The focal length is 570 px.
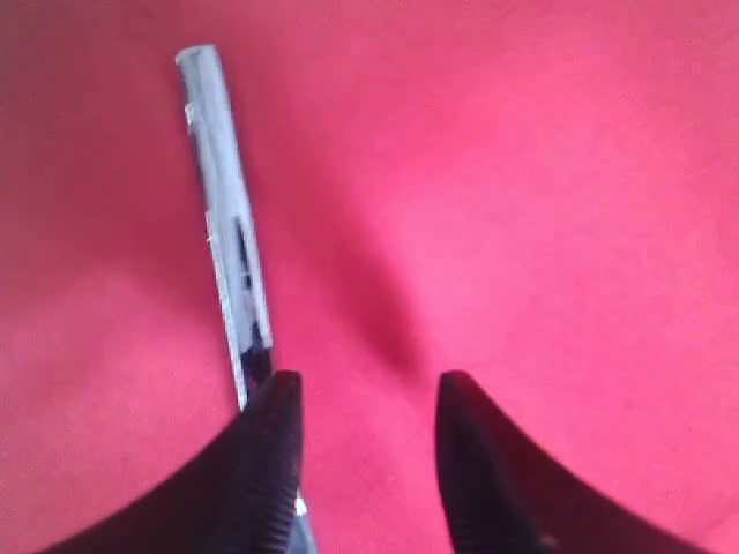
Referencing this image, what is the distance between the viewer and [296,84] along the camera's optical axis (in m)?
0.13

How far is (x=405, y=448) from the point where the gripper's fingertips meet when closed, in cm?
1.8

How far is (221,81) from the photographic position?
0.13m

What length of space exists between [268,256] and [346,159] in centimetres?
2.8

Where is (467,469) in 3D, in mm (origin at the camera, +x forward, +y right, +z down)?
(95, 17, 35)

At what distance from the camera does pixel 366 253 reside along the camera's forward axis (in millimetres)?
130

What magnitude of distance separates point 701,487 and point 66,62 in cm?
17.3

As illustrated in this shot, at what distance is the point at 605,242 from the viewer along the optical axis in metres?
0.13

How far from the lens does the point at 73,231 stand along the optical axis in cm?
12.9

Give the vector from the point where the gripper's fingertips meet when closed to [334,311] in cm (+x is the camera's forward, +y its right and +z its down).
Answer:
(1.0, -0.9, -2.1)

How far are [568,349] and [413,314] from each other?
1.42 inches

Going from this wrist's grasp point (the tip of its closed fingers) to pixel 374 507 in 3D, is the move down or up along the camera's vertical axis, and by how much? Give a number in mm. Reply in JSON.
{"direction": "down", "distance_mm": 25}

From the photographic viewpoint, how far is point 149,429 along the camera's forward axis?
131 millimetres

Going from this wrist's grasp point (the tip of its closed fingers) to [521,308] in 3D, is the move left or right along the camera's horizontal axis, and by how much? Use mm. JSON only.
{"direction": "right", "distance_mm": 34}

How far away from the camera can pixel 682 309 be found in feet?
0.43

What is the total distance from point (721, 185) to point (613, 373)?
0.158ft

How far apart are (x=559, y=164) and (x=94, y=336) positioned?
11.2cm

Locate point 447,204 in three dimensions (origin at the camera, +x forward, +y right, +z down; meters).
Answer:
(0.129, 0.018, -0.012)

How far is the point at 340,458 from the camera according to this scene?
13.2 cm

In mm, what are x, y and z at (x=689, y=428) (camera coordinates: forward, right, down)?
(131, 74, 40)

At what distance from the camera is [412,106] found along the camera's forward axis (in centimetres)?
12.9

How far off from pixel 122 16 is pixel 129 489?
0.352ft
